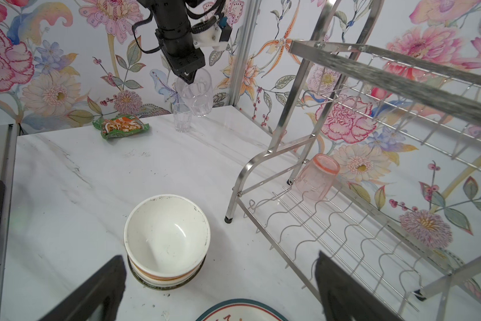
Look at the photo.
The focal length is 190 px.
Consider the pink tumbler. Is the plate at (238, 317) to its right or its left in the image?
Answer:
left
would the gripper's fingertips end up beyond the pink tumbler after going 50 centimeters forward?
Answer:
yep
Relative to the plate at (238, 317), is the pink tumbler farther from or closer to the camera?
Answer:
farther
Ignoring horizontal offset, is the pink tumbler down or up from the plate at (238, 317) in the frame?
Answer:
up
